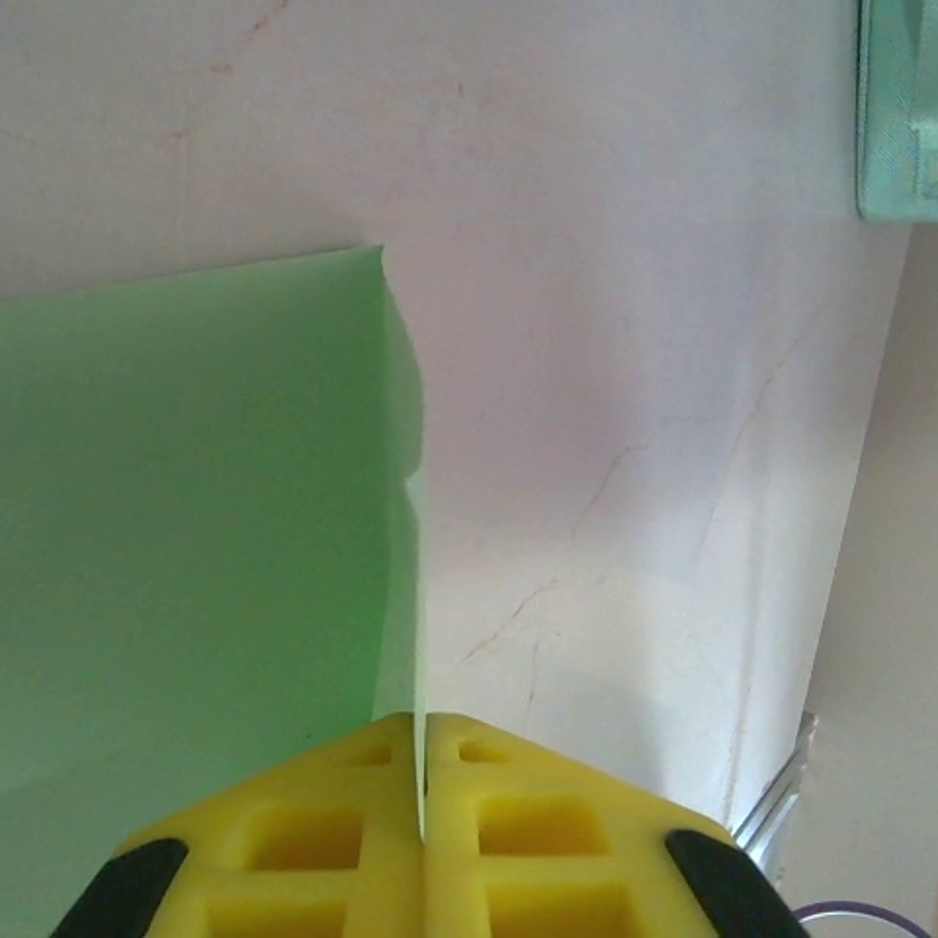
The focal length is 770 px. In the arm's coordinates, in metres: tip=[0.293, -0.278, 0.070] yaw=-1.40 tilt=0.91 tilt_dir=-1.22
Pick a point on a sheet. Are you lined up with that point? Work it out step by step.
Sheet: pixel (100, 567)
Where the gripper would land if lowered vertically: (176, 626)
Error right in the image ~ -0.011 m
Error up in the image ~ 0.015 m
Image right, in the arm's axes = (cos(yaw), sin(yaw)) = (cos(-1.40), sin(-1.40)) = (0.170, -0.985)
Image up, in the arm's axes = (-sin(yaw), cos(yaw)) = (0.985, 0.170)
Move = error right * image right + error up * image up = -0.011 * (0.170, -0.985) + 0.015 * (0.985, 0.170) = (0.013, 0.013) m
Target = tip + move = (0.293, -0.278) + (0.013, 0.013) = (0.306, -0.265) m
Length of the move = sqrt(0.013**2 + 0.013**2) = 0.018 m
Lined up (within 0.02 m)? 0.018 < 0.02, so yes
